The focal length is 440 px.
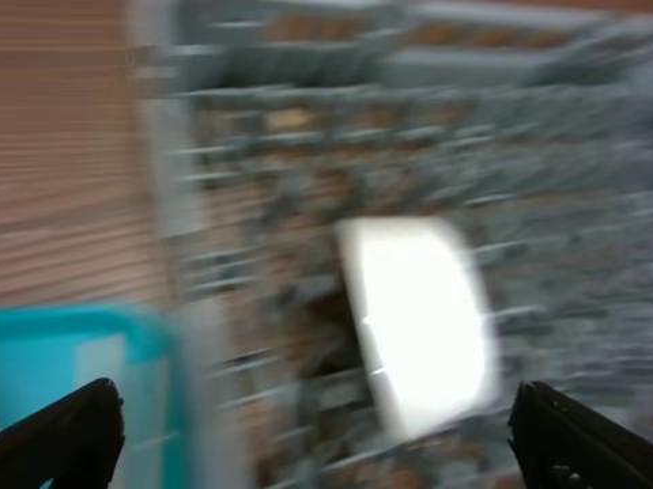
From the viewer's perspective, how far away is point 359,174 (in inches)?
13.13

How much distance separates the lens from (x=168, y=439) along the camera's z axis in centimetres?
25.2

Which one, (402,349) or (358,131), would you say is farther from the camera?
(358,131)

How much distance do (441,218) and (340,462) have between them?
0.620 ft

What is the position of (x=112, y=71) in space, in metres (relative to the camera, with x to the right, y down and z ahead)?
(-0.148, -0.120, 0.300)

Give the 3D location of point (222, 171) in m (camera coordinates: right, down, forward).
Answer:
(-0.071, -0.050, 0.301)

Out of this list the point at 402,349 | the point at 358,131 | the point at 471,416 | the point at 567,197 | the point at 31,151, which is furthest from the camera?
the point at 567,197

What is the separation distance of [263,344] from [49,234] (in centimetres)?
14.5

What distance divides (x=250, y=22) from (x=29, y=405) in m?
0.25

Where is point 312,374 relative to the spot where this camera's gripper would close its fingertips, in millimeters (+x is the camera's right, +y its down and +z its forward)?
(-7, 49, 189)

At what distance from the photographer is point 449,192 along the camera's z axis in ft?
1.15

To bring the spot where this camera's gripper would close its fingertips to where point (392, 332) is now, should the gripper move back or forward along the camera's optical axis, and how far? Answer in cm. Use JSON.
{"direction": "forward", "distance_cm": 11.0}

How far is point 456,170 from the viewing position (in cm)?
35.7

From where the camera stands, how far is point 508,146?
37.6cm

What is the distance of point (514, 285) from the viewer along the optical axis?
344 mm

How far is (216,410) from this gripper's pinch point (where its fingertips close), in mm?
134

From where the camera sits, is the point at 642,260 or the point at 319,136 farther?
the point at 642,260

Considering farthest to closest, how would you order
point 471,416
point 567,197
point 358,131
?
point 567,197, point 358,131, point 471,416

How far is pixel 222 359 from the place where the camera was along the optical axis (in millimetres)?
267

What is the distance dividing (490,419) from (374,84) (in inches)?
10.33

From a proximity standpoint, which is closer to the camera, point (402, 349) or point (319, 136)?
point (402, 349)

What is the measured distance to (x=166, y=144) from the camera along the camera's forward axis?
0.29 meters

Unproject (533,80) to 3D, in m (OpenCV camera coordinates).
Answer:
(0.183, -0.145, 0.390)

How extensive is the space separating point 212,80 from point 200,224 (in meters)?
0.10

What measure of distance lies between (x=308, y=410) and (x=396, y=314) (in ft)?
0.35

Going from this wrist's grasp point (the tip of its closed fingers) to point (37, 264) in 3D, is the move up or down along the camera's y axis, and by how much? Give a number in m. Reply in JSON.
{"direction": "up", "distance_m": 0.023}

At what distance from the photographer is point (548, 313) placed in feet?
1.14
